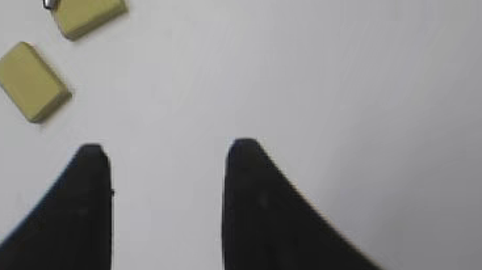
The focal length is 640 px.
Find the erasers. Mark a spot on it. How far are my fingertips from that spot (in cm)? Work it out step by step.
Where the fingertips would meet: at (168, 194), depth: about 12.1 cm
Erasers: at (29, 80), depth: about 27.9 cm
Ahead = object depth - fingertip depth = 27.9 - 12.1 = 15.8 cm
Right of the fingertips: about -6.2 cm
Down from the fingertips: about -1.6 cm
Straight-line distance = sqrt(ahead^2 + right^2 + down^2) = sqrt(15.8^2 + (-6.2)^2 + (-1.6)^2) = 17.0 cm
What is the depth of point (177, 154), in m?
0.271
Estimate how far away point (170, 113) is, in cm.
27.5
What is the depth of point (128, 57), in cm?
28.3
